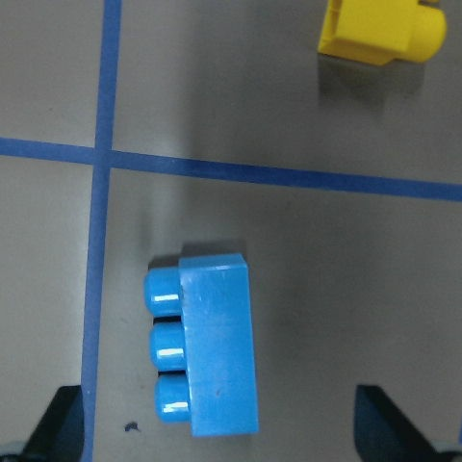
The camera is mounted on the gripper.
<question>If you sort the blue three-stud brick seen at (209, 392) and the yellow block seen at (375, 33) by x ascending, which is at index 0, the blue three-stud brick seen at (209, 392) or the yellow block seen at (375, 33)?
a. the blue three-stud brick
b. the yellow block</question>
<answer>a.</answer>
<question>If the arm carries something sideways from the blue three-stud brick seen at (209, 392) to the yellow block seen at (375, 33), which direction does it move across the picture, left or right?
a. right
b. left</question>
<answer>a.</answer>
